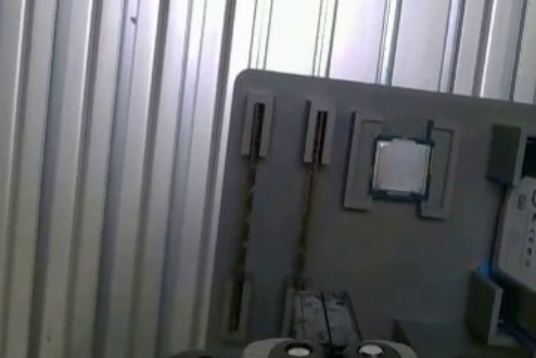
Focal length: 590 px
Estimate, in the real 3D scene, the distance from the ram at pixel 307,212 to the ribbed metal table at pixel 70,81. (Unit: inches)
6.4 inches
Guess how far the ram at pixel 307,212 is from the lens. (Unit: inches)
14.1 inches
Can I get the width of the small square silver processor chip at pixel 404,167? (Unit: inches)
1.3 inches
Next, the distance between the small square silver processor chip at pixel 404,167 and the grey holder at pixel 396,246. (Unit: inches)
2.0 inches
